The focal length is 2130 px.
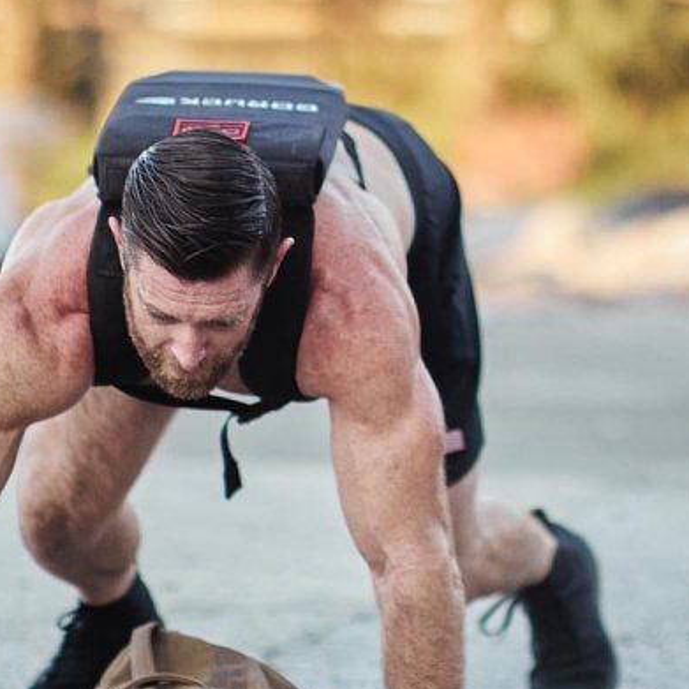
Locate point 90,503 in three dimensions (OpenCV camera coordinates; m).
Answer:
(-0.48, 0.30, 4.06)

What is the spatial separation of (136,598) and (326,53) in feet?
76.1

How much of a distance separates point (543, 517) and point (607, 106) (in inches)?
836

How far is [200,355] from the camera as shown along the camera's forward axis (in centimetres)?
333

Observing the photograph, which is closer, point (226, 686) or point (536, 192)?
point (226, 686)

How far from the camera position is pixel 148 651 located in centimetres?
384

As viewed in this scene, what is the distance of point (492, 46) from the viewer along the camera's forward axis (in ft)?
83.0

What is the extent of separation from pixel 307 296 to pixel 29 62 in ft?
62.8

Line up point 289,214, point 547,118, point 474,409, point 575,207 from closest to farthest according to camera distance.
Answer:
1. point 289,214
2. point 474,409
3. point 575,207
4. point 547,118

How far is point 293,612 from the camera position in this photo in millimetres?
5425

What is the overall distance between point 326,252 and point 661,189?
17944mm

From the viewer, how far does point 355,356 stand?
3456 mm

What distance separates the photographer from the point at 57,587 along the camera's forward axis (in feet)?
18.3

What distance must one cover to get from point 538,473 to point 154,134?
4.25 meters

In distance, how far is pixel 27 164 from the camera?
667 inches

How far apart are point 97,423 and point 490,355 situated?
6768 mm

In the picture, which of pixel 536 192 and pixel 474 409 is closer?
pixel 474 409

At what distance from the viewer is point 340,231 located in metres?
3.52

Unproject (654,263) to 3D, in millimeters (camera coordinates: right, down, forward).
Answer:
(2039, -534, 14094)

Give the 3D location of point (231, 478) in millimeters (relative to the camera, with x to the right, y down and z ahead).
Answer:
(-195, 231, 3668)

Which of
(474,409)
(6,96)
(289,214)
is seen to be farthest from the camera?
(6,96)

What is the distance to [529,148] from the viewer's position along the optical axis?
80.1 feet

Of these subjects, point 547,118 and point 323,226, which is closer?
point 323,226
